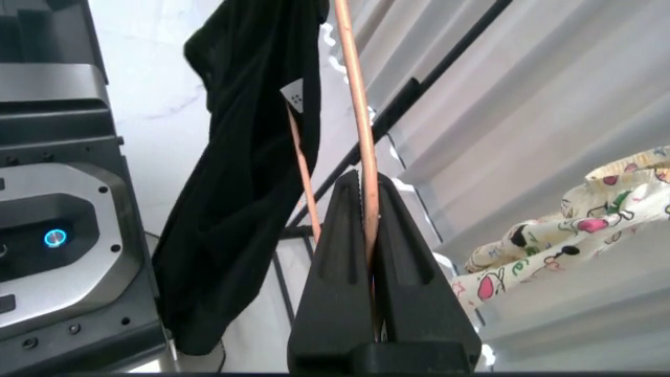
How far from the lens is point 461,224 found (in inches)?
57.02

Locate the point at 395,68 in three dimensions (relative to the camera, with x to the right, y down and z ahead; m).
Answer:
(0.311, -0.590, 1.655)

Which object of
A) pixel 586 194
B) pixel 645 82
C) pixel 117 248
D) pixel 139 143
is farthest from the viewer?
pixel 139 143

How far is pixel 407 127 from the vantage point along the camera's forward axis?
166.7 centimetres

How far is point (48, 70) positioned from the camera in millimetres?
347

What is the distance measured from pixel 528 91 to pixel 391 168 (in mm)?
694

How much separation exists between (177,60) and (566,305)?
170.6cm

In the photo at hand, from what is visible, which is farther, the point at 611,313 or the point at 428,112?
the point at 428,112

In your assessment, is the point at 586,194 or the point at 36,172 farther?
the point at 586,194

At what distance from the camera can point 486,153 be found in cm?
131.7

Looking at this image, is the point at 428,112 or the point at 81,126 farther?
the point at 428,112

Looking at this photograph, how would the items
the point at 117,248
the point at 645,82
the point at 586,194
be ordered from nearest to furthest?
the point at 117,248
the point at 586,194
the point at 645,82

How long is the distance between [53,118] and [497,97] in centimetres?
130.8

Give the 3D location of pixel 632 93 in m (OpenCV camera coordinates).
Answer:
(0.823, -0.260, 0.908)

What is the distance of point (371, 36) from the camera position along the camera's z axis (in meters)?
1.77

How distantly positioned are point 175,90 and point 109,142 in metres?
1.07

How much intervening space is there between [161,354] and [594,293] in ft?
3.99

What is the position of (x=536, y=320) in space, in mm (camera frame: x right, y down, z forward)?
(724, 467, 1181)

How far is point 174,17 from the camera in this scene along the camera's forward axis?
4.958ft

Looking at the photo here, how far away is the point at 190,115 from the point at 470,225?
118.6 cm

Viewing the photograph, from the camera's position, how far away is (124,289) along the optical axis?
0.30 metres

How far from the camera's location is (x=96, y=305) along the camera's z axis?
0.928ft

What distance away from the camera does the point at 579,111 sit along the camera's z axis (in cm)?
102.8
